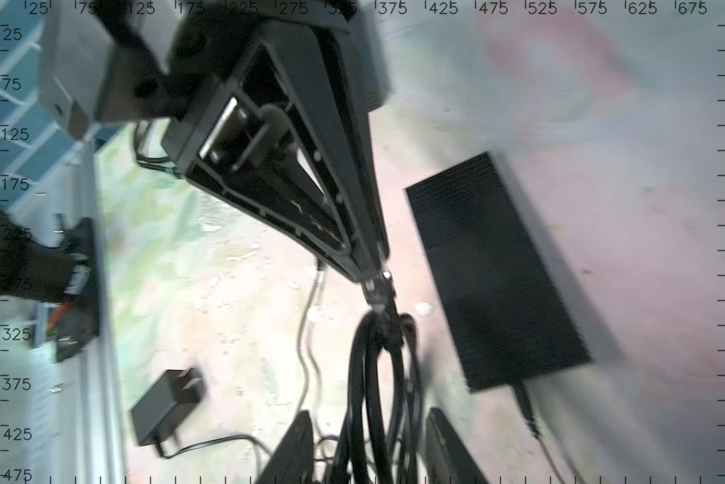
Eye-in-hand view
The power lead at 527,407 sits 16.9 centimetres from the camera.
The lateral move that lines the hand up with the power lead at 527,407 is 9.3 centimetres right.
